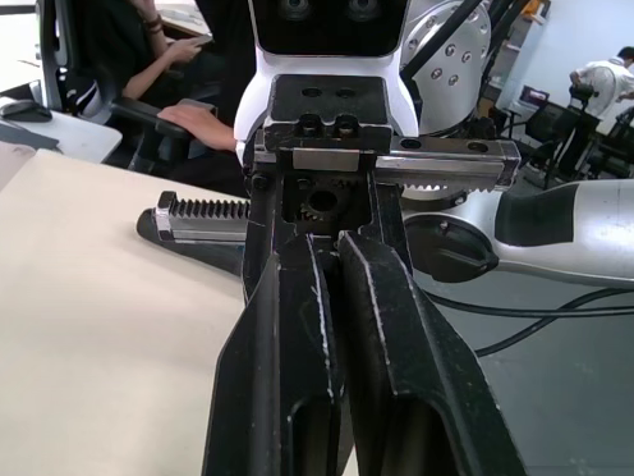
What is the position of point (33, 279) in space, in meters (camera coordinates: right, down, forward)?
(-0.246, 0.036, 0.420)

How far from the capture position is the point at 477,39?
23.3 cm

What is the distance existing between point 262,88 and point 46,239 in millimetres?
398

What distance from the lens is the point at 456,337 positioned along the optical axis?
70mm

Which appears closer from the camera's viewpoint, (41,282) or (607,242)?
(607,242)

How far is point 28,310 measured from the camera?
0.389 m

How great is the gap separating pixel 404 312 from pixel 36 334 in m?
0.383

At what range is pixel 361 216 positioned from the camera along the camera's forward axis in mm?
150

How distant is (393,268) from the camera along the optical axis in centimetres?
7.8

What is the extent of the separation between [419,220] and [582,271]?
10.3 centimetres

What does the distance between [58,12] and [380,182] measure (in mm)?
1327

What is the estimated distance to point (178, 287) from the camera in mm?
480

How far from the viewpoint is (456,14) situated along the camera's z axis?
0.220m

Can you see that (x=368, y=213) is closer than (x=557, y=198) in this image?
Yes

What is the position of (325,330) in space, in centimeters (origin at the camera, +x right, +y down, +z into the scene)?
(0.1, 1.2, 6.7)

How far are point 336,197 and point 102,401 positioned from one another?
279 mm

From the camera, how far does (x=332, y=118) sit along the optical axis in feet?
0.469

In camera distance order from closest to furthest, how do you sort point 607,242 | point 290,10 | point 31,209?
1. point 290,10
2. point 607,242
3. point 31,209

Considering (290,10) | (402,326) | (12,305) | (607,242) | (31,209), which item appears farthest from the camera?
(31,209)

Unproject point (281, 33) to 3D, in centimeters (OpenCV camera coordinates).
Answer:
(-1.1, -6.0, 14.6)

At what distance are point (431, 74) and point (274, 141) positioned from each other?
0.440ft

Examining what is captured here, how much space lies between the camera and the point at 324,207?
0.152 meters

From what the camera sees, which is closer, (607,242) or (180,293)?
(607,242)
